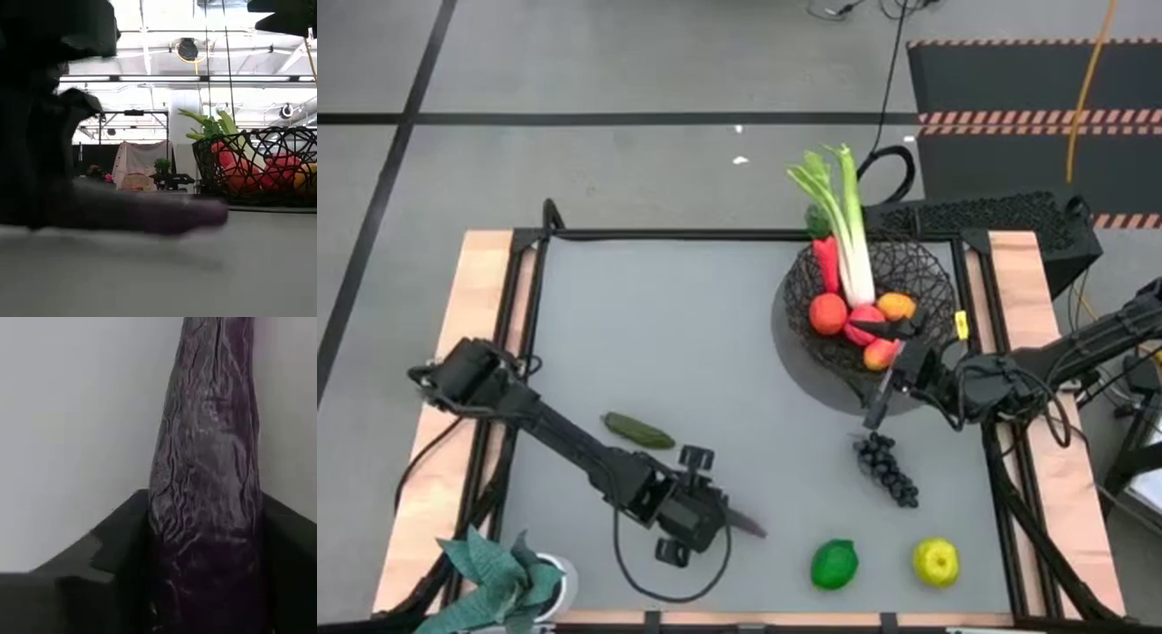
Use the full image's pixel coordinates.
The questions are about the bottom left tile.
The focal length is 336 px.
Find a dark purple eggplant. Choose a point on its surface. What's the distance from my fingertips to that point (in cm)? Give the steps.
Where the fingertips would meet: pixel (196, 509), depth: about 11.0 cm
Dark purple eggplant: pixel (210, 448), depth: about 8.3 cm
Forward = object depth - fingertip depth = 8.3 - 11.0 = -2.7 cm
Right of the fingertips: about 0.1 cm
Down from the fingertips: about -2.0 cm
Straight-line distance = sqrt(forward^2 + right^2 + down^2) = sqrt((-2.7)^2 + 0.1^2 + (-2.0)^2) = 3.4 cm
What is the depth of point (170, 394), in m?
0.089
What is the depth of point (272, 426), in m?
0.112
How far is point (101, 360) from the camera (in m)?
0.121
